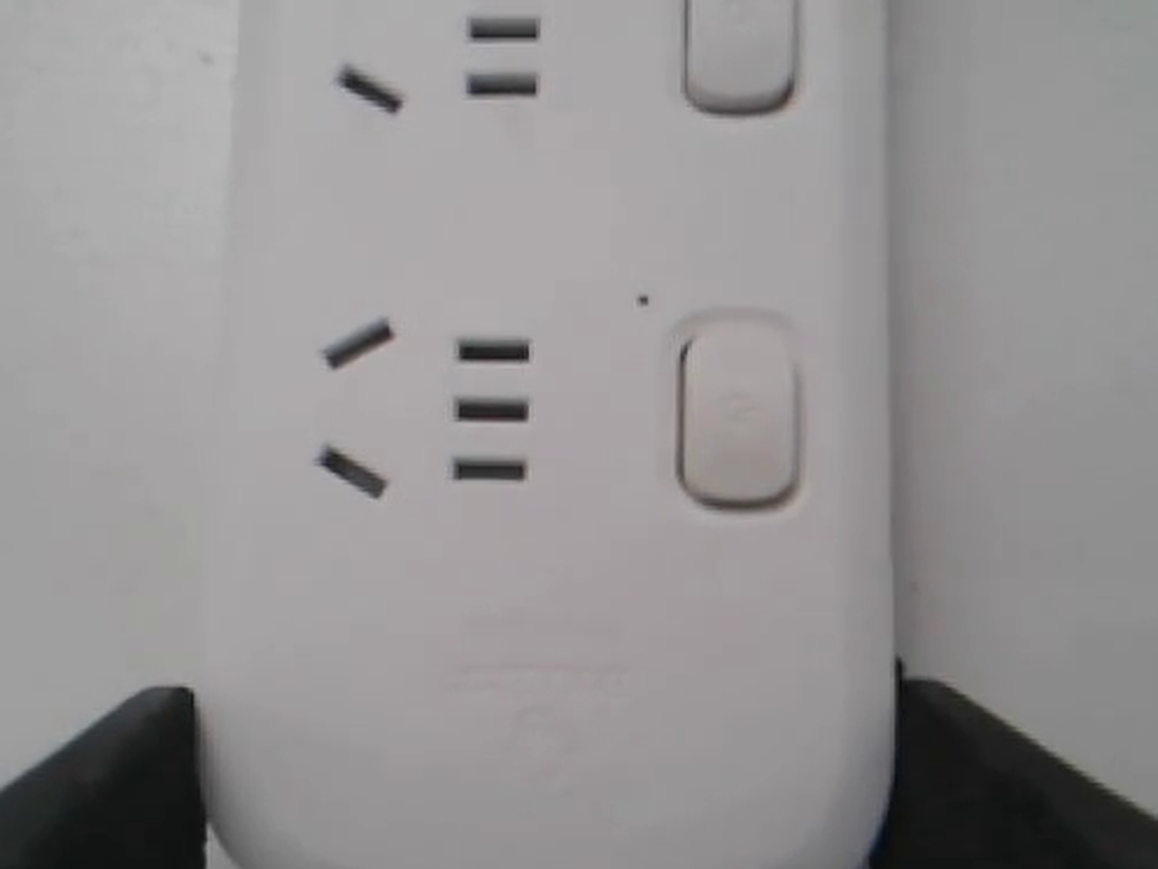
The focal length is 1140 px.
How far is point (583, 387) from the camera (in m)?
0.115
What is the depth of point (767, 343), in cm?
11.5
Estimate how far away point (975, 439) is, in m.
0.145
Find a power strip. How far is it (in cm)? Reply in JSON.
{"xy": [537, 585], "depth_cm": 11.2}
